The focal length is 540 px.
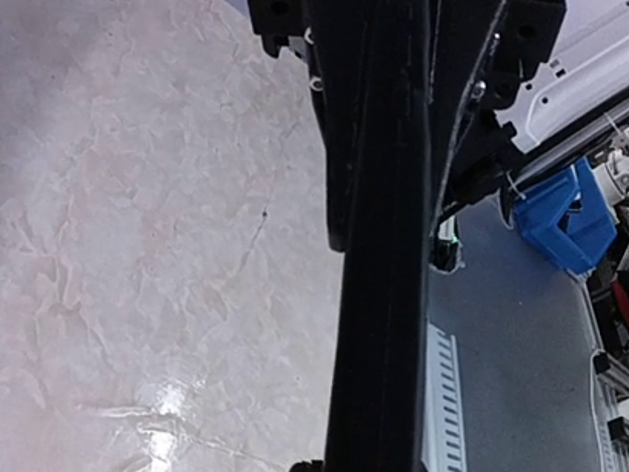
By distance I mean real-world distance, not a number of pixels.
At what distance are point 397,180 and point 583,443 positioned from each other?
675 mm

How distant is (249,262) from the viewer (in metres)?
0.376

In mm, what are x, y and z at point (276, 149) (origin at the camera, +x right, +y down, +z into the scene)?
(-33, -74, 463)

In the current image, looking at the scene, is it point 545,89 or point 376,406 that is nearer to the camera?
point 376,406

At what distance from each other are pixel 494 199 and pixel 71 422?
675 mm

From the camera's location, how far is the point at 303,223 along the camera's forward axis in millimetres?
439

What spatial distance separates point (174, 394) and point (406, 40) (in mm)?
240

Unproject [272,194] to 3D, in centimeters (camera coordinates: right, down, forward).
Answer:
(-3.3, -3.3, 43.2)

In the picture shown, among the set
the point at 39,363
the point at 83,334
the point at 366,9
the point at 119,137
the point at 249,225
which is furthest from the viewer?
the point at 249,225

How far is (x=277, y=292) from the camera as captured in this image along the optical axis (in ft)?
1.252

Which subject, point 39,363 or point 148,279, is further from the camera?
point 148,279

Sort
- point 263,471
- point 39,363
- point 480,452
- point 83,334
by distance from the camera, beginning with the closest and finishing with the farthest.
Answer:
point 39,363
point 83,334
point 263,471
point 480,452

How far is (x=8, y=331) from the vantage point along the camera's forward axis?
0.235 metres

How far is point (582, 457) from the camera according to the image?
0.581m

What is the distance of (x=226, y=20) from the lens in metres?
0.513

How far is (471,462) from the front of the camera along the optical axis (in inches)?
16.91

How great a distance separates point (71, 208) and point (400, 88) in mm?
254

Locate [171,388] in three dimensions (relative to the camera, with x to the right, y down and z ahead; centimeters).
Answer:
(-7.9, 8.4, 28.5)

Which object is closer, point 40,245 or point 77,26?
point 40,245

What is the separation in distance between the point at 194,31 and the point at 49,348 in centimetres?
32.6

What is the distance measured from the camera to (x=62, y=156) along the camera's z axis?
0.306 metres

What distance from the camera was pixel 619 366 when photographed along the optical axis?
0.763 m

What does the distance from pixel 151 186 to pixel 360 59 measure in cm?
25.5
